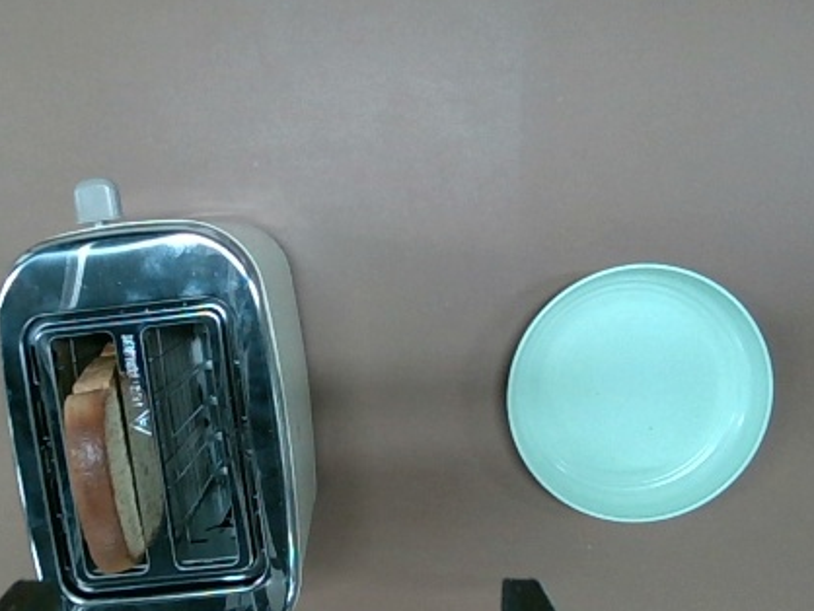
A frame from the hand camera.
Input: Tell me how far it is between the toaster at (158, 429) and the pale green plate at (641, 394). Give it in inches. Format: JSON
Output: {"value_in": 14.6}
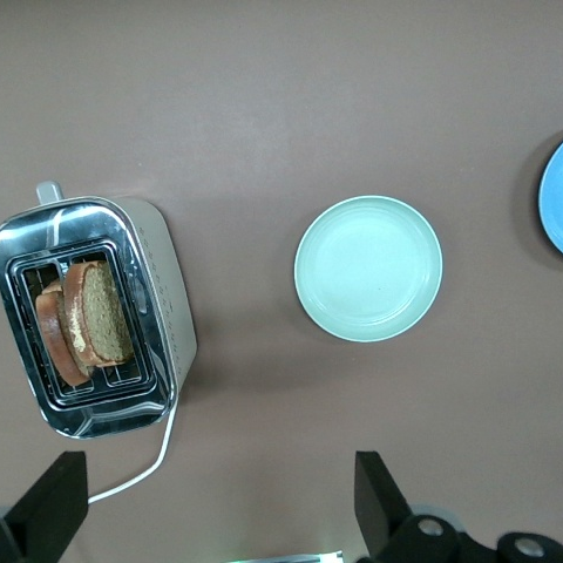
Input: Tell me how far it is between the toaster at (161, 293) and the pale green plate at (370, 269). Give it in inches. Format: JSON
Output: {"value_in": 11.6}
